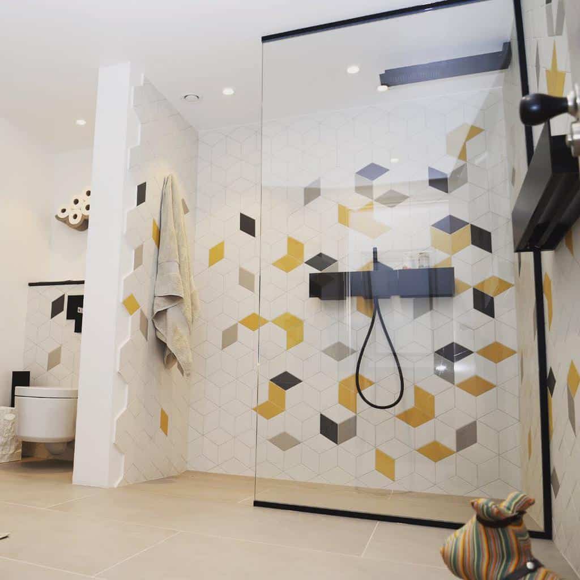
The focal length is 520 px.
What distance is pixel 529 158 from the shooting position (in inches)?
77.0

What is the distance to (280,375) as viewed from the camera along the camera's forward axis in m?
2.27

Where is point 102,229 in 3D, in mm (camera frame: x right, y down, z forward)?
(-992, -320, 2744)

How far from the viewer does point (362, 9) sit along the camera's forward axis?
239cm

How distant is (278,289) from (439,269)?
2.29 feet

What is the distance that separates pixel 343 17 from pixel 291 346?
156 centimetres

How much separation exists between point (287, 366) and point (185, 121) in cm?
191

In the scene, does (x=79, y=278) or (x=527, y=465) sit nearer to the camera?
(x=527, y=465)

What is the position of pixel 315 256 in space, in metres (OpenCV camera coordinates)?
(0.11, -0.14, 2.26)

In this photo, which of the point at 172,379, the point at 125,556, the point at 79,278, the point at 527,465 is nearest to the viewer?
the point at 125,556

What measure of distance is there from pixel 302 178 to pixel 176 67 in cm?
111

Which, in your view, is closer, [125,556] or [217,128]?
[125,556]

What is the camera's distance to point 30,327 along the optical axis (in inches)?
144

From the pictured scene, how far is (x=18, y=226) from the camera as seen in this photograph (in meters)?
3.63

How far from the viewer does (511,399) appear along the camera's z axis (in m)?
1.95

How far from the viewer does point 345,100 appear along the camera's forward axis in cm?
228

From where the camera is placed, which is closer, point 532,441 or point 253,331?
point 532,441

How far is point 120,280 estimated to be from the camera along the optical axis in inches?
106

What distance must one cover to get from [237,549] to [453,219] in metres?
1.46

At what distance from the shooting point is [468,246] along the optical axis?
206cm

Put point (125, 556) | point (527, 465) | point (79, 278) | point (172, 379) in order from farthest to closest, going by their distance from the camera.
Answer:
point (79, 278)
point (172, 379)
point (527, 465)
point (125, 556)

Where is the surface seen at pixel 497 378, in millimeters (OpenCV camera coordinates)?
(789, 338, 1973)

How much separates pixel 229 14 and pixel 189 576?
7.56 feet
